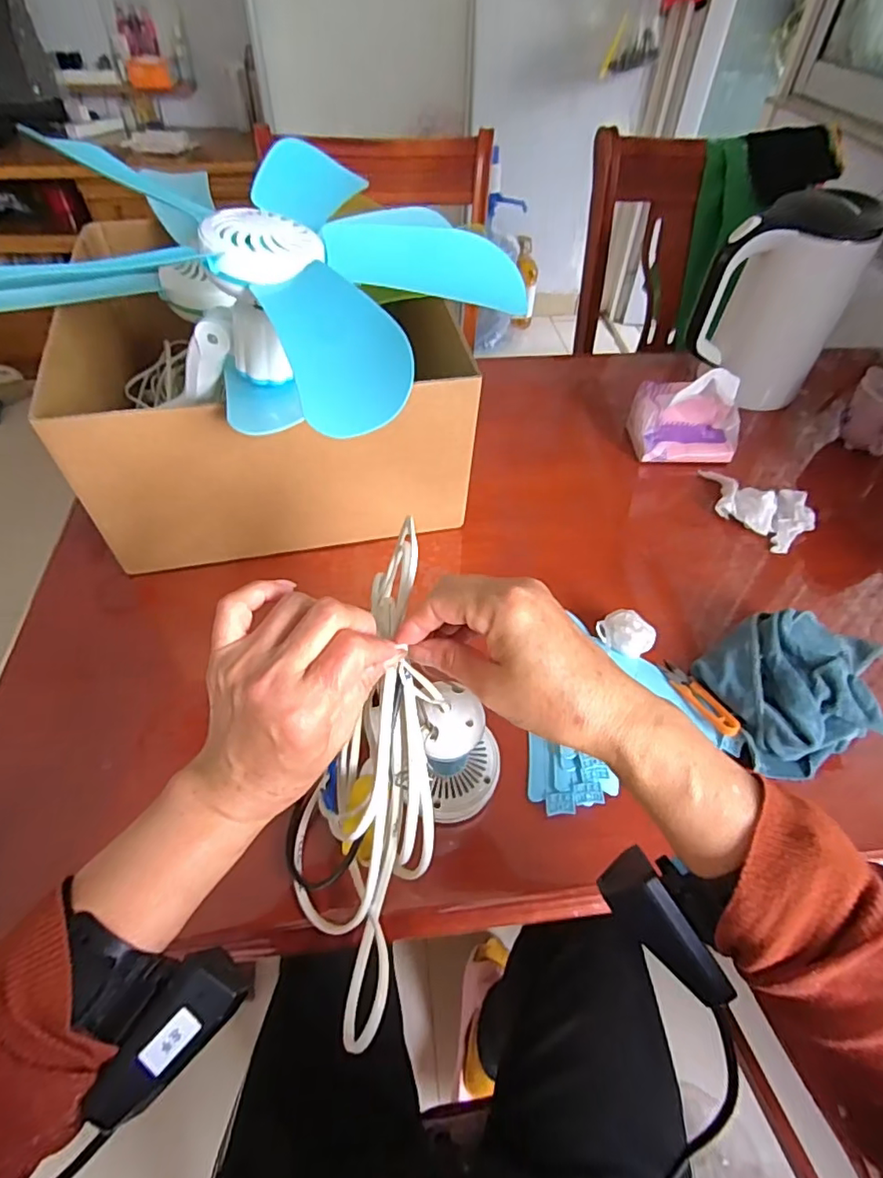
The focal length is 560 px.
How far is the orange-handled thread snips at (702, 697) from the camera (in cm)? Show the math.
Endpoints: (665, 666), (737, 735)
Actual size ~ 9.1 cm
Size in the image = sqrt((737 - 665)**2 + (735 - 666)**2) = 100 px
Distance = focal length * actual size / size in the image = 560 * 9.1 / 100 = 51.0 cm
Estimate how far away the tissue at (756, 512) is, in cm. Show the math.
Endpoints: (699, 471), (815, 526)
Actual size ~ 15.7 cm
Size in the image = sqrt((815 - 699)**2 + (526 - 471)**2) = 128 px
Distance = focal length * actual size / size in the image = 560 * 15.7 / 128 = 68.7 cm
